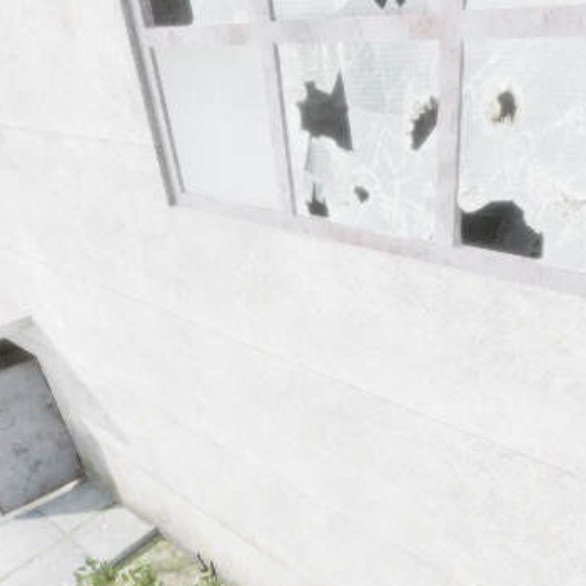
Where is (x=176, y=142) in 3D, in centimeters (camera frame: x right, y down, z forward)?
(-76, -100, 400)

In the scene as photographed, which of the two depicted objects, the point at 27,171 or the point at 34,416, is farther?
the point at 34,416

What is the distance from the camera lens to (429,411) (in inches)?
120

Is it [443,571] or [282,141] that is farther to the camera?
[443,571]

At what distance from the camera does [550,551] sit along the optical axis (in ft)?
9.02

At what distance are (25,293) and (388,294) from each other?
18.2 ft

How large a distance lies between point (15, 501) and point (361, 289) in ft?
24.5

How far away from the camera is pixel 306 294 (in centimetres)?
345

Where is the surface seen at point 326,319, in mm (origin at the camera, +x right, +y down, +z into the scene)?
(230, 182, 3401)

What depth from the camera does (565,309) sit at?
87.8 inches

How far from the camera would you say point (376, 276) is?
2.97 metres

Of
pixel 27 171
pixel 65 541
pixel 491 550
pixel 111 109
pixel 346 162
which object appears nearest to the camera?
pixel 491 550

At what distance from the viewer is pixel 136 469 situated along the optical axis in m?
7.11

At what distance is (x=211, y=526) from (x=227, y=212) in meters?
4.04

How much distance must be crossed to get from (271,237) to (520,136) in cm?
1713

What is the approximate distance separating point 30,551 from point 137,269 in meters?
5.18

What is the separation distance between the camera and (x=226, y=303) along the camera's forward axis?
163 inches

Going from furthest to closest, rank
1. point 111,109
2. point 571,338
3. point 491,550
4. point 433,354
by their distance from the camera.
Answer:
point 111,109, point 491,550, point 433,354, point 571,338

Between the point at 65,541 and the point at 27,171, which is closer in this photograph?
the point at 27,171

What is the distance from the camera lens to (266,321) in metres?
3.86

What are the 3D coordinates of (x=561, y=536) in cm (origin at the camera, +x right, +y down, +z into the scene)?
(150, 136, 265)

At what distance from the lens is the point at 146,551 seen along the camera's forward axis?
7316 millimetres

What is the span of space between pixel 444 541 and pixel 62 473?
6.95 metres
